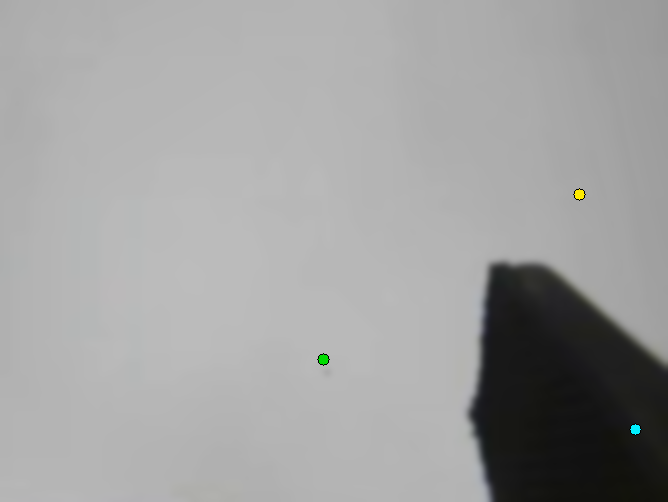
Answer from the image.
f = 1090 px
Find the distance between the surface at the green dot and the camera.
That's 40.9 centimeters.
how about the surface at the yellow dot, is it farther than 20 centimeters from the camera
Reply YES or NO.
YES
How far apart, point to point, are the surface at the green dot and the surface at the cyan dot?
Estimated: 32.2 centimeters.
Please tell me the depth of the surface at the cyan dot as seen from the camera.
About 8.9 centimeters.
